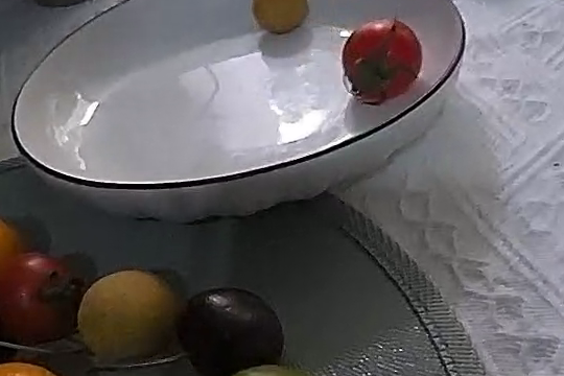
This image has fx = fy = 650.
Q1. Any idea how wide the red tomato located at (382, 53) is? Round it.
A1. 1 in

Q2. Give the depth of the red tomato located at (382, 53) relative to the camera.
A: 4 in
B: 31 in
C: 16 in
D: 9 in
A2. D

